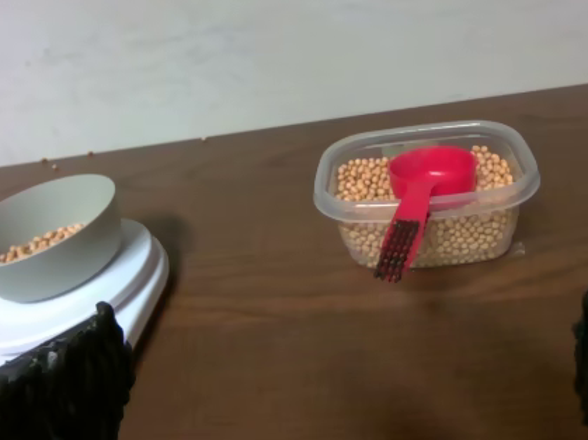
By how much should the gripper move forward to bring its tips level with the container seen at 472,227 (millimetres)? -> Approximately 205 millimetres
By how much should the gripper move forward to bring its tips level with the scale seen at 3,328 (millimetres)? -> Approximately 171 millimetres
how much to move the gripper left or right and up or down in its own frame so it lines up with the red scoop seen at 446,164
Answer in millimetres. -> Right 79 millimetres, then down 59 millimetres
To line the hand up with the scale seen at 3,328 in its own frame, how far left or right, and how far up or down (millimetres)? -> Left 236 millimetres, then down 150 millimetres
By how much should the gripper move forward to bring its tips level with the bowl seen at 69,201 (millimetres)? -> Approximately 281 millimetres
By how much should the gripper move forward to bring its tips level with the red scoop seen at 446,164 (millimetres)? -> Approximately 251 millimetres
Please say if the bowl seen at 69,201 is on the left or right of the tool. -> Left
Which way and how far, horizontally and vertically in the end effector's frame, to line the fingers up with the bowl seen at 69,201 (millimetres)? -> Left 240 millimetres, then down 106 millimetres
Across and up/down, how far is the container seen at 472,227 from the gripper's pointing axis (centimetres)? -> Right 9.0 centimetres, then down 8.7 centimetres
